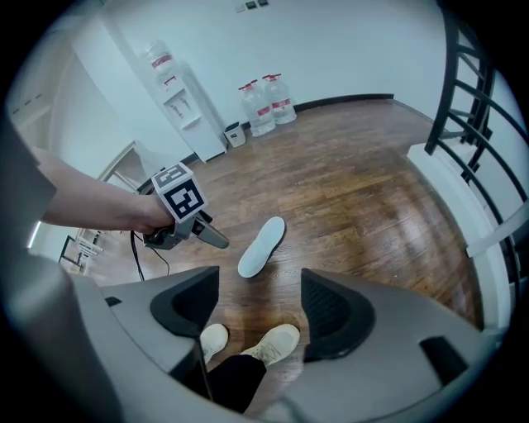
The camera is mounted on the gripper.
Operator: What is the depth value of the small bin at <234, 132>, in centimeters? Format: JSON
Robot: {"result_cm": 116.9}
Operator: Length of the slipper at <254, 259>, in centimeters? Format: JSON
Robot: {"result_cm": 33.2}
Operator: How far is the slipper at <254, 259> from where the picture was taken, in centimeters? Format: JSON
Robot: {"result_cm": 55.5}
